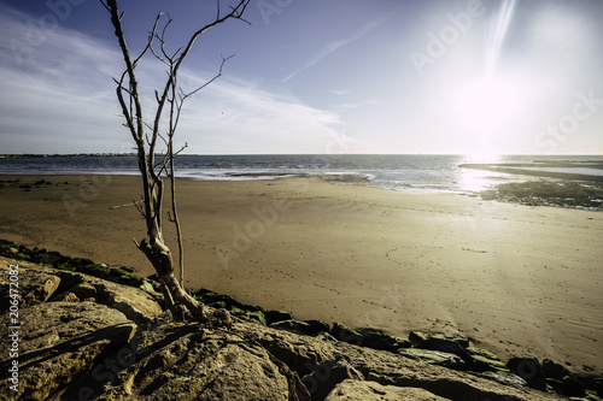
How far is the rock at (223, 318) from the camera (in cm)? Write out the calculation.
Opposite edges: (222, 308), (222, 328)
Real size: about 20.4 cm
Size in the image = 328 - 308 = 20 px
Focal length: about 280 px
Distance from the camera = focal length * real size / size in the image = 280 * 20.4 / 20 = 285.6 cm
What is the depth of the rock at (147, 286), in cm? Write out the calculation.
Opposite edges: (141, 281), (157, 293)
Real size: about 36.1 cm
Size in the image = sqrt((157 - 141)^2 + (293 - 281)^2) = 20 px
Distance from the camera = focal length * real size / size in the image = 280 * 36.1 / 20 = 505.4 cm
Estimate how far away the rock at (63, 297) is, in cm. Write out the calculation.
Opposite edges: (49, 299), (79, 300)
Real size: about 36.2 cm
Size in the image = sqrt((79 - 49)^2 + (300 - 299)^2) = 30 px
Distance from the camera = focal length * real size / size in the image = 280 * 36.2 / 30 = 337.9 cm
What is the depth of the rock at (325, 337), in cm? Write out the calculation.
Opposite edges: (315, 334), (338, 342)
Real size: about 35.8 cm
Size in the image = sqrt((338 - 315)^2 + (342 - 334)^2) = 24 px
Distance from the camera = focal length * real size / size in the image = 280 * 35.8 / 24 = 417.7 cm
